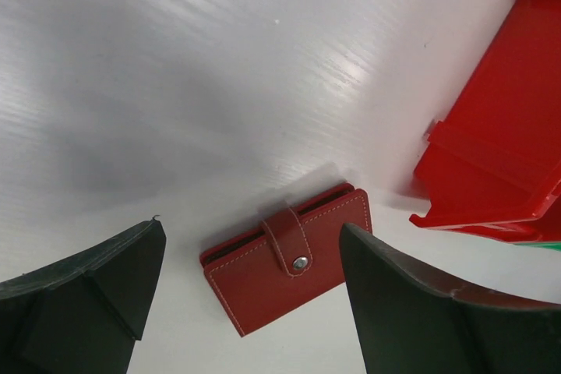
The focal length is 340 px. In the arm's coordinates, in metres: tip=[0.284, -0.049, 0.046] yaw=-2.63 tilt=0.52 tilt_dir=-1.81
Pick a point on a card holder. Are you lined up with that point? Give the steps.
Card holder: pixel (273, 268)
Going straight down, the gripper lands at: (224, 185)
Error right in the image ≈ 0.023 m
Error up in the image ≈ -0.052 m
Image right, in the arm's axes = (cos(yaw), sin(yaw)) = (cos(-2.63), sin(-2.63)) = (-0.872, -0.490)
Image up, in the arm's axes = (-sin(yaw), cos(yaw)) = (0.490, -0.872)
Move = error right × image right + error up × image up = 0.023 × (-0.872, -0.490) + (-0.052) × (0.490, -0.872) = (-0.046, 0.034) m
Target = tip + move = (0.284, -0.049) + (-0.046, 0.034) = (0.238, -0.015) m
Distance to move = √((-0.046)² + 0.034²) = 0.057 m
Lined up (within 0.02 m)? 0.057 ≥ 0.02, so no
